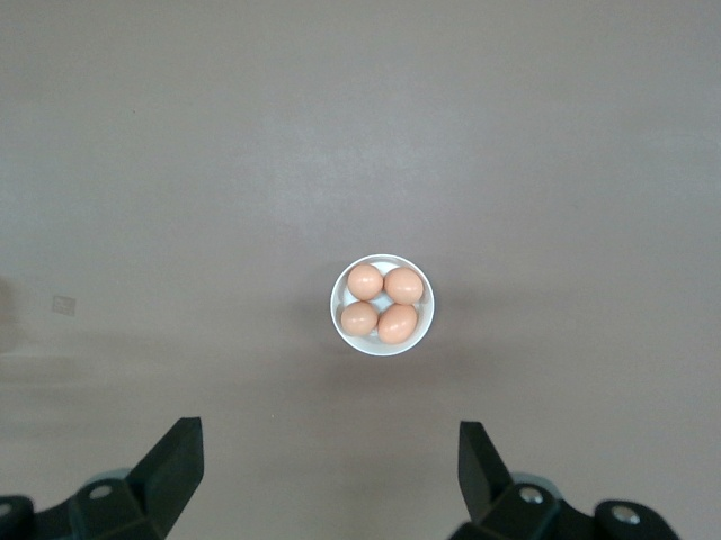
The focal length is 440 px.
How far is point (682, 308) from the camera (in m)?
0.546
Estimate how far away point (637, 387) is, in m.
0.557
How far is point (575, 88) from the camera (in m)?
0.518
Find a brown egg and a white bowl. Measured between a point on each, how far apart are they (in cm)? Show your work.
Brown egg: pixel (399, 320), depth ~ 50.5 cm
White bowl: pixel (368, 343), depth ~ 51.6 cm
Difference across the image ~ 4.6 cm
Depth difference = 51.6 - 50.5 = 1.1 cm
Total distance = sqrt(difference across the image**2 + depth difference**2) = sqrt(4.6**2 + 1.1**2) = 4.7 cm
